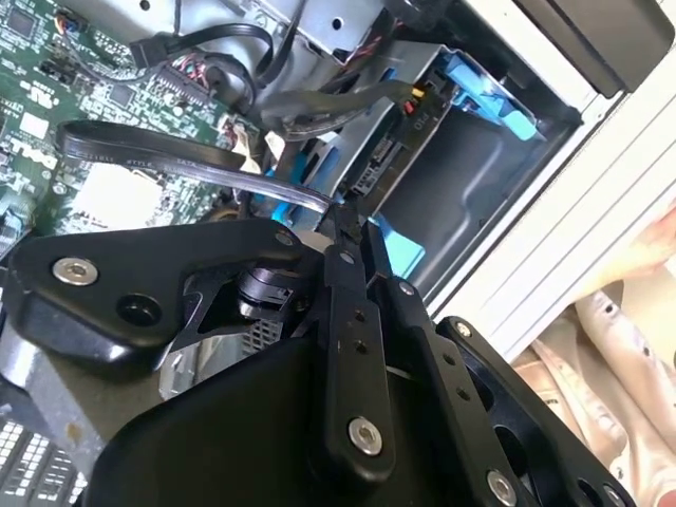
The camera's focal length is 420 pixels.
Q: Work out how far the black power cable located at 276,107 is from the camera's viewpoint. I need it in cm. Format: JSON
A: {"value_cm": 12.8}
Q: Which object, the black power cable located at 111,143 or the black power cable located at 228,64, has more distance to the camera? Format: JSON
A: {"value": "black power cable located at 228,64"}
